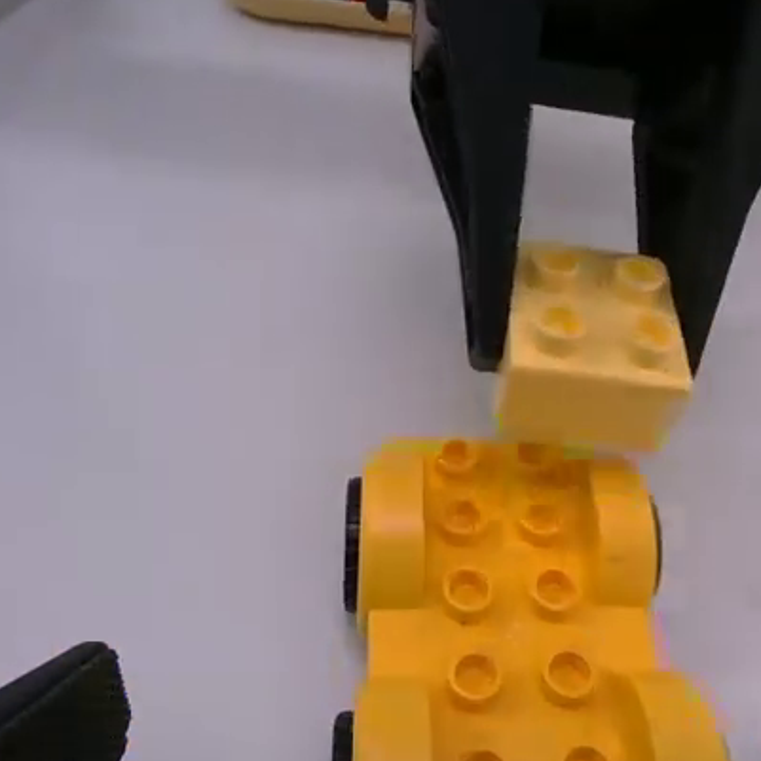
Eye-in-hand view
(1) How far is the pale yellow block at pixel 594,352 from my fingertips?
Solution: I estimate 6.2 cm.
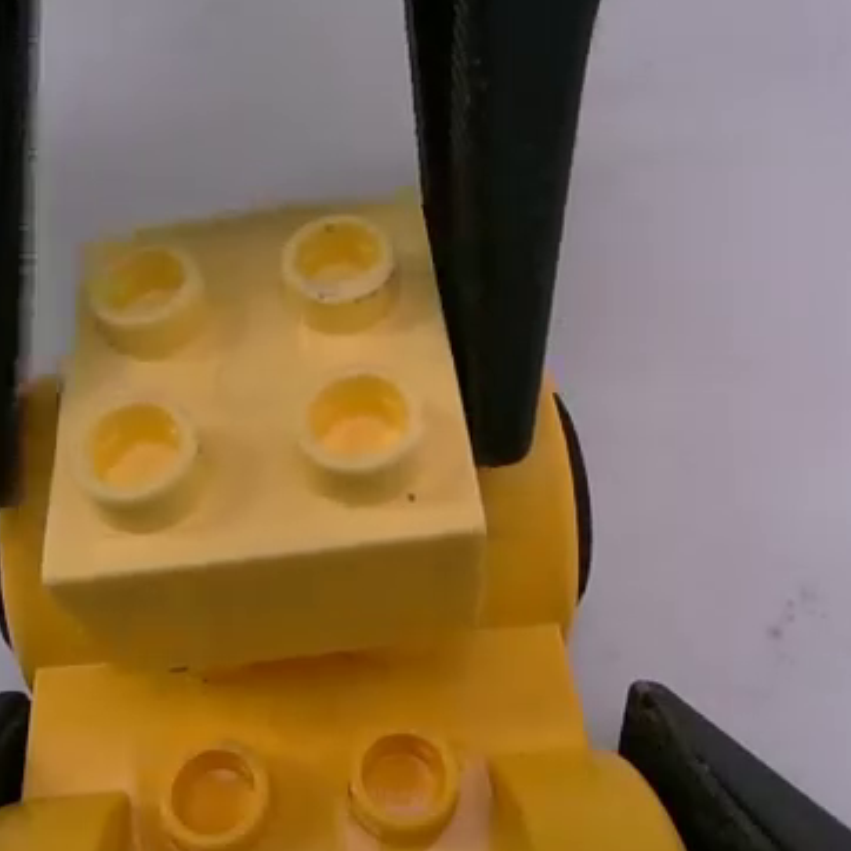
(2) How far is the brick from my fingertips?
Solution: I estimate 4.0 cm.
